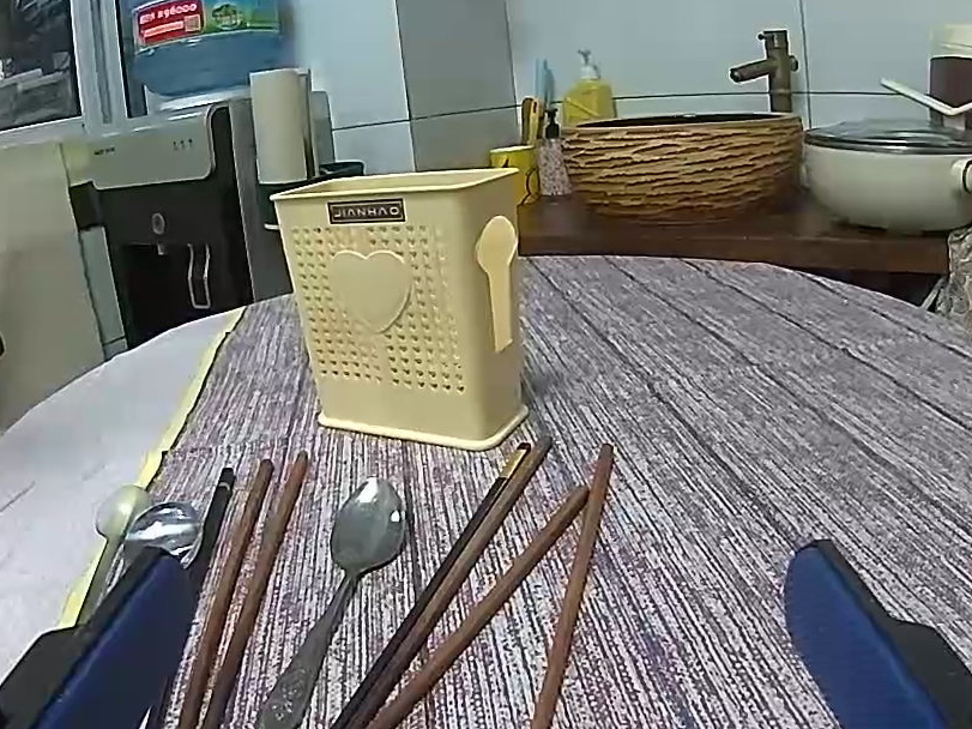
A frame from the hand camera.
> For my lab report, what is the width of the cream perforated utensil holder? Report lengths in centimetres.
13.6
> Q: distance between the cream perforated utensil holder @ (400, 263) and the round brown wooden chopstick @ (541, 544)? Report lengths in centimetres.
17.4
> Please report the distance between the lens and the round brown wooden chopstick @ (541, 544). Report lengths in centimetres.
32.5
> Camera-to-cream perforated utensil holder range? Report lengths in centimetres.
40.8
